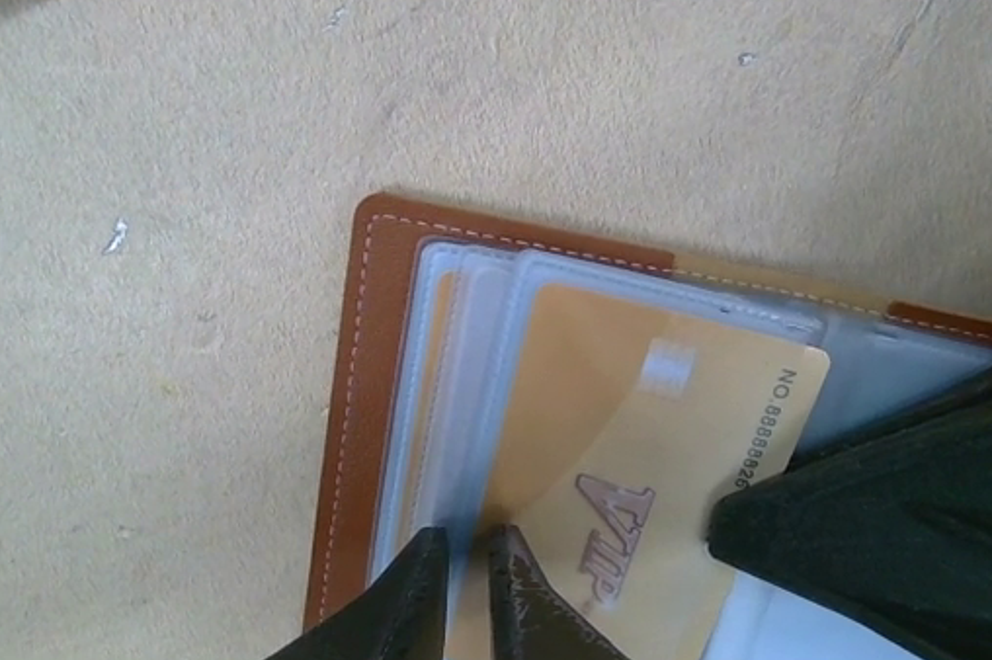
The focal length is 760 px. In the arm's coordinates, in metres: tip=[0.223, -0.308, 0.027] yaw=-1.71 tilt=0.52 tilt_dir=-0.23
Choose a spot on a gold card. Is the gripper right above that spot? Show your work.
Gold card: at (649, 412)
Going straight down, the gripper lands at: (467, 526)
Gap right in the picture ≈ 0.035 m
Gap up in the picture ≈ 0.025 m
Picture right, in the arm's axes = (cos(yaw), sin(yaw)) = (cos(-1.71), sin(-1.71)) = (-0.139, -0.990)
Picture up, in the arm's axes = (-sin(yaw), cos(yaw)) = (0.990, -0.139)
Move = gap right × picture right + gap up × picture up = 0.035 × (-0.139, -0.990) + 0.025 × (0.990, -0.139) = (0.020, -0.038) m
Target = tip + move = (0.223, -0.308) + (0.020, -0.038) = (0.243, -0.346) m
Distance to move = √(0.020² + (-0.038)²) = 0.043 m
Lined up (within 0.02 m)? 0.043 ≥ 0.02, so no
